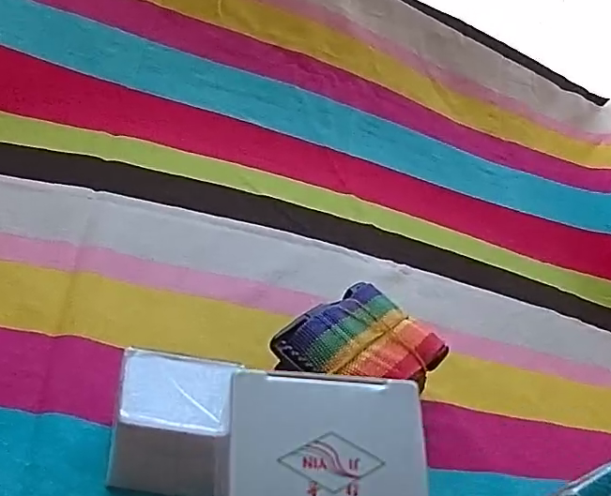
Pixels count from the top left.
How far apart are the white printed carton seen at (325,482) and point (283,120) in real space, point to point?
42.2 cm
At what distance from the camera does the white printed carton seen at (325,482) appear?
9.7 cm
hey which is further back, point (597,399) or point (374,52)
Point (374,52)
What's the depth to point (288,229)?
36.7 cm
closest to cam between point (283,120) and point (133,126)?
Point (133,126)
Range to point (337,26)?
55.4 cm
